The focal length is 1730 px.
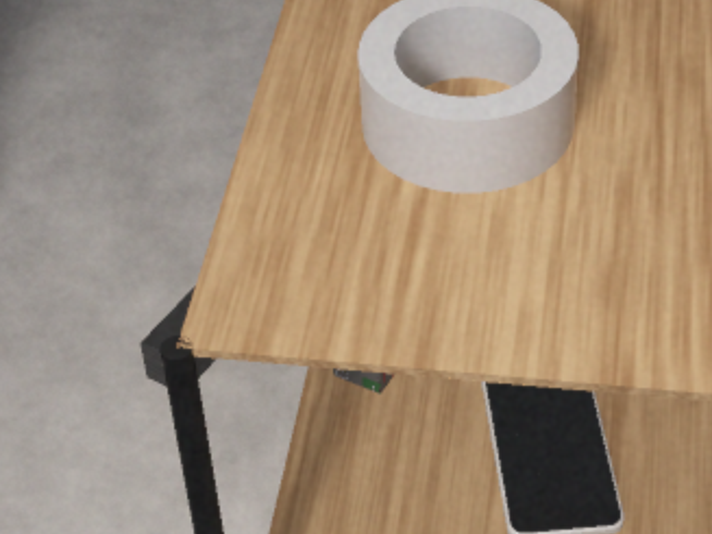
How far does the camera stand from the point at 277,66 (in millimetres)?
965

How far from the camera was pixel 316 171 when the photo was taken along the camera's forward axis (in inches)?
35.47

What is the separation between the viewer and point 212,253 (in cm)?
86.0

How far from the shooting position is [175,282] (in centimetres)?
126.2

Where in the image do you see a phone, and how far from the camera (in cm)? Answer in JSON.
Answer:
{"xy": [551, 463], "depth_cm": 111.0}

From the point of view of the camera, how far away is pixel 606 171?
89.0 cm

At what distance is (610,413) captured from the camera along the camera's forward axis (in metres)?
1.148

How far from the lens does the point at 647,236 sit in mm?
855
